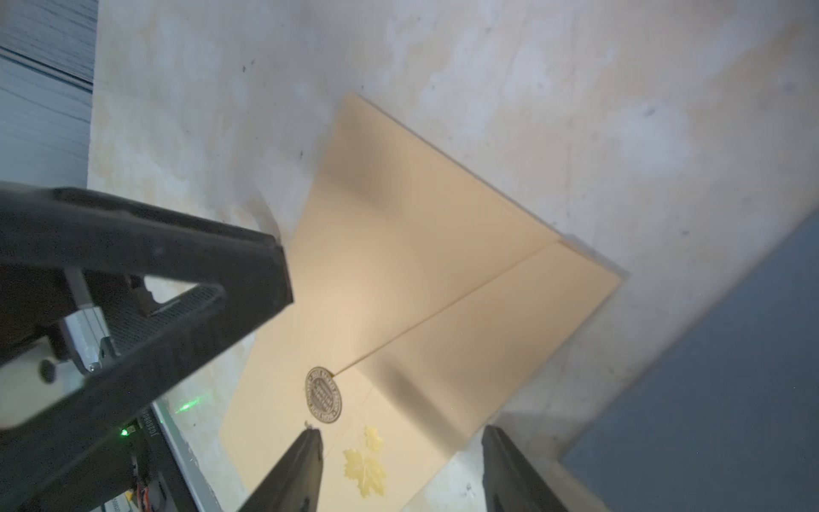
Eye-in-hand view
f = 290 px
Pointing the fingers straight at the envelope at (420,266) calls for a shift of 0.5 centimetres right and 4.4 centimetres up.
The TCP must translate sideways to align with the round seal at (323,395), by 3.9 centimetres left.
The along-axis distance from the fingertips to the envelope at (420,266) works out to 2.9 centimetres.
The range from the camera to the round seal at (323,395) is 13.5 centimetres.
